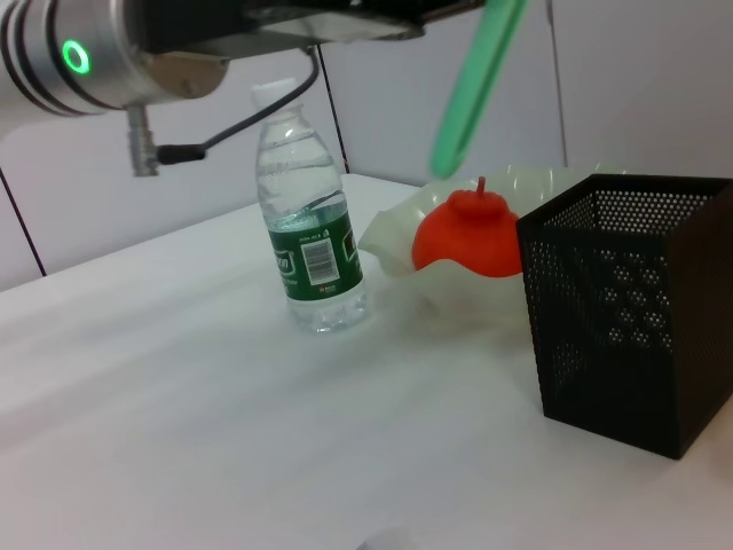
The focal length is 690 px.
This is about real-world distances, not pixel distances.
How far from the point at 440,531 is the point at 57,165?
0.664 meters

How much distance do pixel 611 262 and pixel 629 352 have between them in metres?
0.043

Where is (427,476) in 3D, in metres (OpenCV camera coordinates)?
(0.026, 0.098, 0.341)

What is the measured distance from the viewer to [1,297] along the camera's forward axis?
755 mm

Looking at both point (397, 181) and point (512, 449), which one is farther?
point (397, 181)

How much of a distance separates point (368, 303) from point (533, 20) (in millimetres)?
279

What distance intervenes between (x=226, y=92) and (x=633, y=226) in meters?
0.624

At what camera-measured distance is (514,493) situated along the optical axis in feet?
1.042

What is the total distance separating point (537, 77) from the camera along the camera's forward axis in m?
0.610

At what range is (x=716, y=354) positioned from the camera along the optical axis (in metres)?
0.325

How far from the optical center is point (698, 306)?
0.302 meters

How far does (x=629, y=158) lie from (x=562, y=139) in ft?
0.231

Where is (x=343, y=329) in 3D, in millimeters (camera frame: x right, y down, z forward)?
(-23, 39, 512)

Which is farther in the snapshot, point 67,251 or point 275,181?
point 67,251

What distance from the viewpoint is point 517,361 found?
42.1 cm

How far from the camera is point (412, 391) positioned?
41.6 centimetres

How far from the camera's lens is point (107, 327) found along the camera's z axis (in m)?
0.615

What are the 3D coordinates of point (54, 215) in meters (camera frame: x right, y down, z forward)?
(-0.367, -0.070, 0.804)

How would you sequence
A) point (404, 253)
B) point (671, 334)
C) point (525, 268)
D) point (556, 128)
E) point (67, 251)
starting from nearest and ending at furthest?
point (671, 334)
point (525, 268)
point (404, 253)
point (556, 128)
point (67, 251)

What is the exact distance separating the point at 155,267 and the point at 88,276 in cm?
8.2

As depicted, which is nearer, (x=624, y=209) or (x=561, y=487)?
(x=561, y=487)

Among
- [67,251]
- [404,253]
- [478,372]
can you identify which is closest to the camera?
[478,372]

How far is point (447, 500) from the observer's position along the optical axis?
32.2 cm
